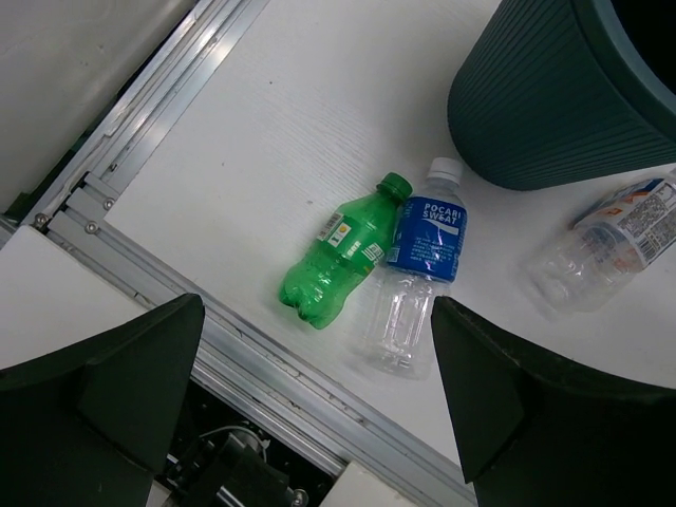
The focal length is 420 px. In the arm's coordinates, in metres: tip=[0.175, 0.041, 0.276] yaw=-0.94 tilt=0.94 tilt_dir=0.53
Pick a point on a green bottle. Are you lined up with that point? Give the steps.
Green bottle: at (353, 242)
Spot straight below the gripper: (292, 289)
Error right in the image ~ 0.052 m
Error up in the image ~ 0.041 m
Image right, in the arm's axes = (cos(yaw), sin(yaw)) = (cos(-0.94), sin(-0.94)) = (0.590, -0.808)
Image up, in the arm's axes = (-sin(yaw), cos(yaw)) = (0.808, 0.590)
Move = error right * image right + error up * image up = 0.052 * (0.590, -0.808) + 0.041 * (0.808, 0.590) = (0.064, -0.018) m
New position = tip + move = (0.175, 0.041) + (0.064, -0.018) = (0.239, 0.023) m
Length of the move = sqrt(0.064**2 + (-0.018)**2) = 0.066 m
Lined up (within 0.02 m)? 0.066 >= 0.02, so no
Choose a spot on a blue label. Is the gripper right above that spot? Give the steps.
Blue label: at (430, 229)
Spot straight below the gripper: (292, 289)
Error right in the image ~ 0.122 m
Error up in the image ~ 0.053 m
Image right, in the arm's axes = (cos(yaw), sin(yaw)) = (cos(-0.94), sin(-0.94)) = (0.590, -0.808)
Image up, in the arm's axes = (-sin(yaw), cos(yaw)) = (0.808, 0.590)
Move = error right * image right + error up * image up = 0.122 * (0.590, -0.808) + 0.053 * (0.808, 0.590) = (0.115, -0.067) m
New position = tip + move = (0.175, 0.041) + (0.115, -0.067) = (0.290, -0.026) m
Length of the move = sqrt(0.115**2 + (-0.067)**2) = 0.133 m
Lined up (within 0.02 m)? 0.133 >= 0.02, so no
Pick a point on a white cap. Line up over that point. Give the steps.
White cap: at (445, 168)
Spot straight below the gripper: (292, 289)
Error right in the image ~ 0.143 m
Error up in the image ~ 0.114 m
Image right, in the arm's axes = (cos(yaw), sin(yaw)) = (cos(-0.94), sin(-0.94)) = (0.590, -0.808)
Image up, in the arm's axes = (-sin(yaw), cos(yaw)) = (0.808, 0.590)
Move = error right * image right + error up * image up = 0.143 * (0.590, -0.808) + 0.114 * (0.808, 0.590) = (0.176, -0.048) m
New position = tip + move = (0.175, 0.041) + (0.176, -0.048) = (0.351, -0.007) m
Length of the move = sqrt(0.176**2 + (-0.048)**2) = 0.182 m
Already lined up (within 0.02 m)? 0.182 >= 0.02, so no
